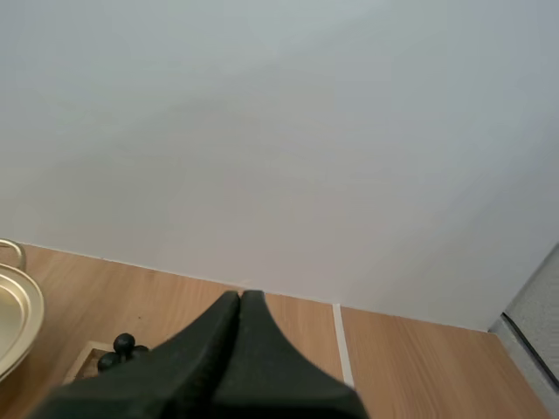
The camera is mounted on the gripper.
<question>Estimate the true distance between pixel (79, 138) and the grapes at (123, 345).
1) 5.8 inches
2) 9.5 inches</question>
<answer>2</answer>
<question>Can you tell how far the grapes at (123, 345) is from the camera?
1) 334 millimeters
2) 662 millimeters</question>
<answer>1</answer>
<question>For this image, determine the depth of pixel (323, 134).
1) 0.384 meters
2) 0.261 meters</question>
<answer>1</answer>
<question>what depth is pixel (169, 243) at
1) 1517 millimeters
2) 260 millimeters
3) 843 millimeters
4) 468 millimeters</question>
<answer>4</answer>
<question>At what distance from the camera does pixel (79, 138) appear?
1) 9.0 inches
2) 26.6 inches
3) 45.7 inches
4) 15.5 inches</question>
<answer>4</answer>
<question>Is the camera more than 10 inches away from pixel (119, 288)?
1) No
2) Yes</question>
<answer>2</answer>
